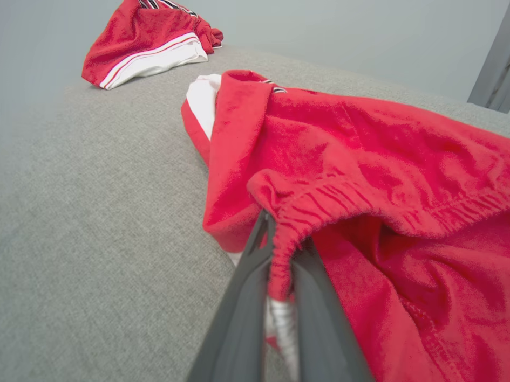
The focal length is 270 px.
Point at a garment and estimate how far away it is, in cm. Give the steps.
Pixel: (156, 36)
Edge pixels: (87, 53), (203, 19)
Apparent span = sqrt((203 - 87)**2 + (53 - 19)**2) = 121 px
Real span ~ 18.3 cm
Distance = focal length * real span / apparent span = 270 * 18.3 / 121 = 40.8 cm
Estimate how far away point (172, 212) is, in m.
0.186
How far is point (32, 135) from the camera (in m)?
0.286
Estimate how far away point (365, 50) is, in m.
0.585
